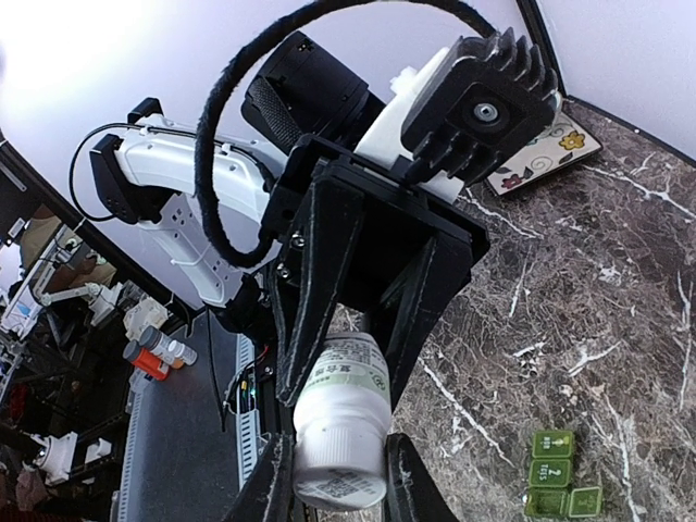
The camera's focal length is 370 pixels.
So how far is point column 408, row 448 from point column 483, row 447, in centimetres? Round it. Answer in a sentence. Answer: The real-world distance between point column 408, row 448 and point column 483, row 447 is approximately 34 centimetres.
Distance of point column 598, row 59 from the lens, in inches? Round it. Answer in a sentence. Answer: Seen from the camera, point column 598, row 59 lies at a depth of 19 inches.
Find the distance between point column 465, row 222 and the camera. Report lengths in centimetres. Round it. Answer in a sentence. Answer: The estimated depth of point column 465, row 222 from the camera is 17 centimetres.
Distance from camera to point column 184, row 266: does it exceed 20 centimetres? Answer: yes
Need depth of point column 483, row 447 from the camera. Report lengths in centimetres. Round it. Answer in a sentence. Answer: From the lens, point column 483, row 447 is about 35 centimetres away.
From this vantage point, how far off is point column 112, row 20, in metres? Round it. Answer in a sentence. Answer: Looking through the camera, point column 112, row 20 is about 0.47 metres away.
